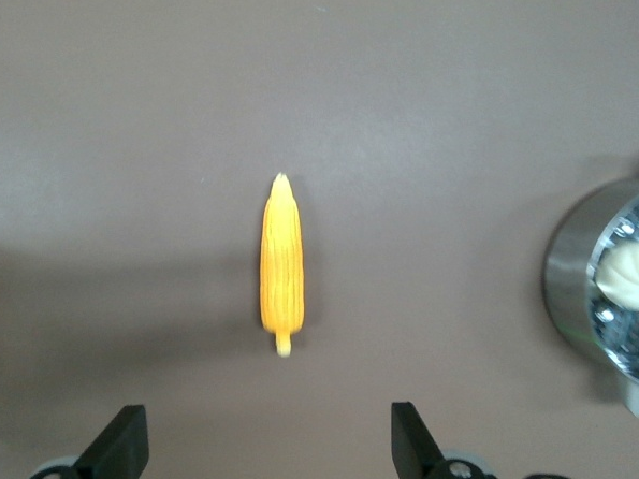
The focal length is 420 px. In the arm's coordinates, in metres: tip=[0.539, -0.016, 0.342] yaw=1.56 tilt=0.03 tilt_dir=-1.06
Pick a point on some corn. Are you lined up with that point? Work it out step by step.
Corn: pixel (281, 267)
Where the gripper would land: (292, 275)
Offset right in the image ≈ -0.011 m
Offset up in the image ≈ 0.009 m
Image right, in the arm's axes = (cos(yaw), sin(yaw)) = (cos(1.56), sin(1.56)) = (0.011, 1.000)
Image up, in the arm's axes = (-sin(yaw), cos(yaw)) = (-1.000, 0.011)
Move = offset right × image right + offset up × image up = -0.011 × (0.011, 1.000) + 0.009 × (-1.000, 0.011) = (-0.009, -0.011) m
Target = tip + move = (0.539, -0.016) + (-0.009, -0.011) = (0.530, -0.027) m
Distance to move = √((-0.009)² + (-0.011)²) = 0.014 m
Lined up (within 0.02 m)? 0.014 < 0.02, so yes
